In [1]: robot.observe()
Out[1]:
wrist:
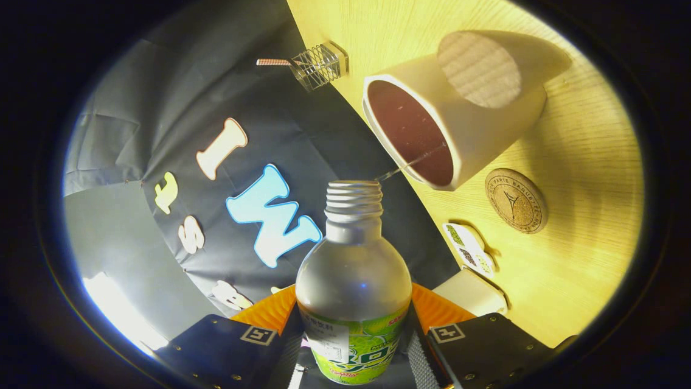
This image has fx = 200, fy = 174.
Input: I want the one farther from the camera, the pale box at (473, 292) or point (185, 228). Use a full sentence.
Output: Of the pale box at (473, 292) and point (185, 228), the more distant from the viewpoint is point (185, 228).
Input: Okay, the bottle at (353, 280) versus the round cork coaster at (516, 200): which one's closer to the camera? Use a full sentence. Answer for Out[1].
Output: From the camera's viewpoint, the closer of the bottle at (353, 280) and the round cork coaster at (516, 200) is the bottle.
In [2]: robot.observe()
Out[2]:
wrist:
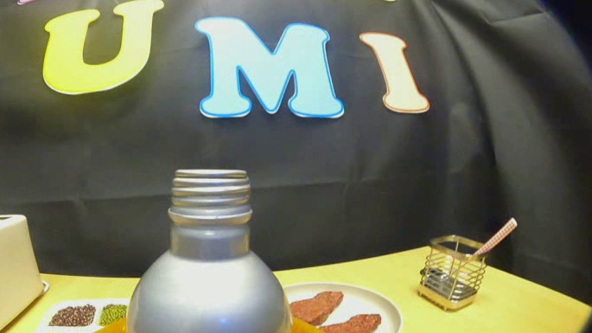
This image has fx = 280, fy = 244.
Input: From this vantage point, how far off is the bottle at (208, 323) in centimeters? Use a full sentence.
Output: The estimated depth of the bottle at (208, 323) from the camera is 7.1cm.
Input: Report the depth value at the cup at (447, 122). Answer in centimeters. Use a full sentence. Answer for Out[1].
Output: The cup at (447, 122) sits 5.7cm from the camera.
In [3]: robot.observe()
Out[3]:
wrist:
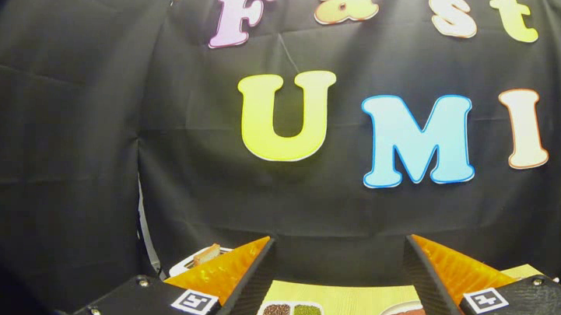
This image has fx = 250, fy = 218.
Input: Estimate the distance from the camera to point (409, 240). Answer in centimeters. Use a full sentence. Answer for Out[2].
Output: The distance from the camera to point (409, 240) comes out to 70.5cm.
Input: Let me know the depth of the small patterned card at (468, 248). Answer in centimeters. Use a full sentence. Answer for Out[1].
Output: The distance from the camera to the small patterned card at (468, 248) comes out to 31.4cm.
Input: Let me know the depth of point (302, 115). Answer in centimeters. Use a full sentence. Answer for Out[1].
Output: Point (302, 115) has a depth from the camera of 62.0cm.
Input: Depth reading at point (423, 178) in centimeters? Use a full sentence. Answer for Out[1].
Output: Point (423, 178) has a depth from the camera of 10.5cm.
